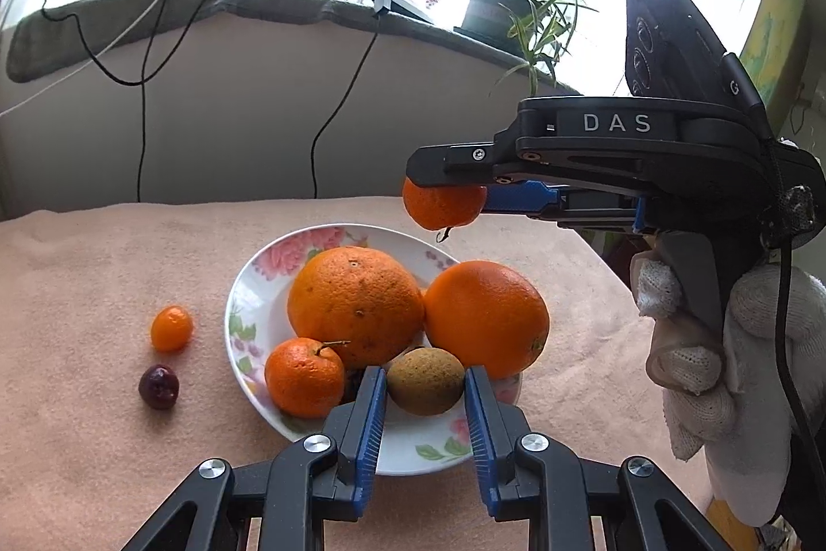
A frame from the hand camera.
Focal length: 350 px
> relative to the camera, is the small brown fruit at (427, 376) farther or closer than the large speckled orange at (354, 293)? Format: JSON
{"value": "closer"}
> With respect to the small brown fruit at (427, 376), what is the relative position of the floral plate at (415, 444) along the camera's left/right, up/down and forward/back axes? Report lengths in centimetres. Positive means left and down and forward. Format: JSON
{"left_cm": 0.6, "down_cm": 4.7, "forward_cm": 4.7}
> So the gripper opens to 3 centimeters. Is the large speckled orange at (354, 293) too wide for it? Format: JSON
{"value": true}
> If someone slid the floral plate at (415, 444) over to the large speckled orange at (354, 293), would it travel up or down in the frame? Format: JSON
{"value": "up"}
